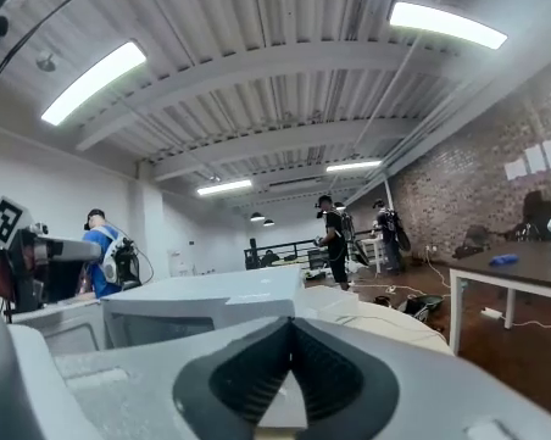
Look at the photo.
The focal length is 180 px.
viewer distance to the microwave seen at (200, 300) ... 0.25 m
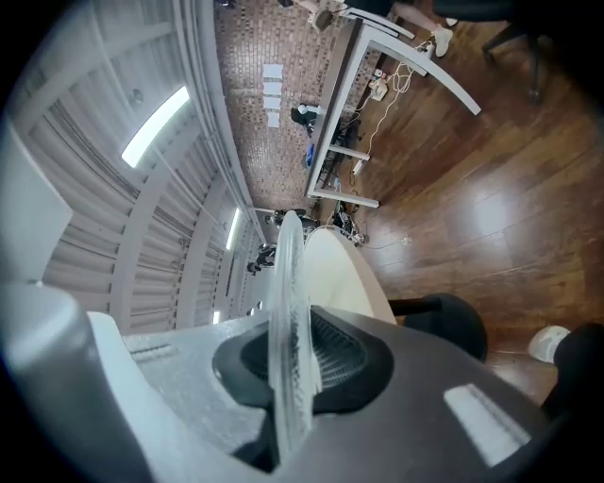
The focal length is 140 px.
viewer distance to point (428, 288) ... 0.63 m
